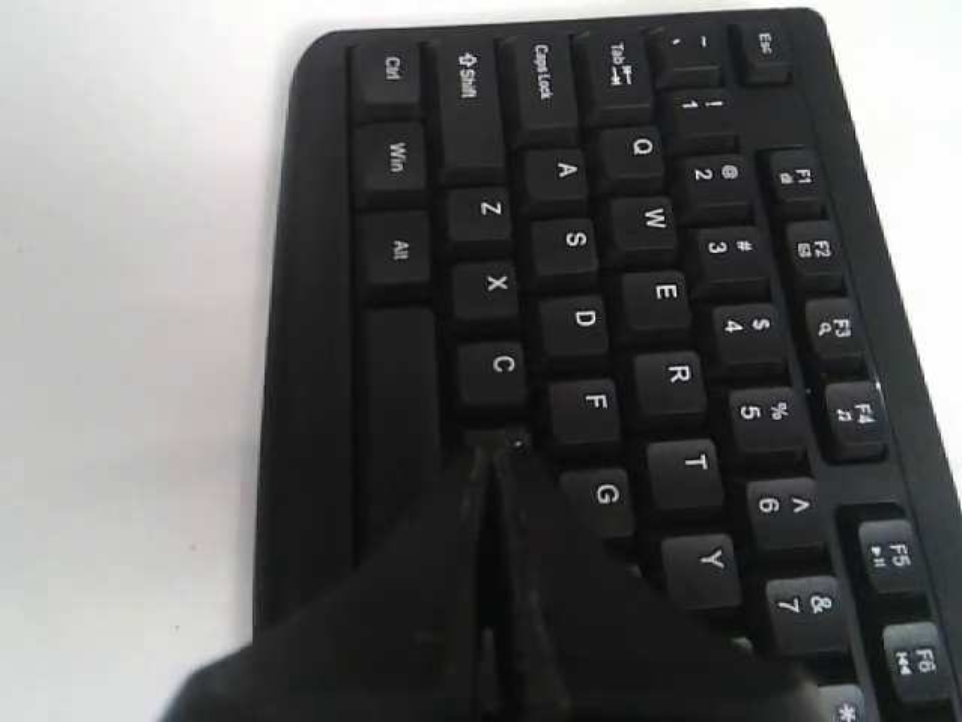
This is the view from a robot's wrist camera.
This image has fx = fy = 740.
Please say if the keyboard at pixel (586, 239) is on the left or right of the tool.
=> right
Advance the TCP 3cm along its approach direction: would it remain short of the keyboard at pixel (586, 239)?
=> yes
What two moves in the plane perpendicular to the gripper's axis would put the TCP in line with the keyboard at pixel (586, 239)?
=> right: 2.4cm / up: 3.4cm
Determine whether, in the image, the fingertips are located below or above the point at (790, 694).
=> above
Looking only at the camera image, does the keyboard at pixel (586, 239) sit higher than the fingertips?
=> yes
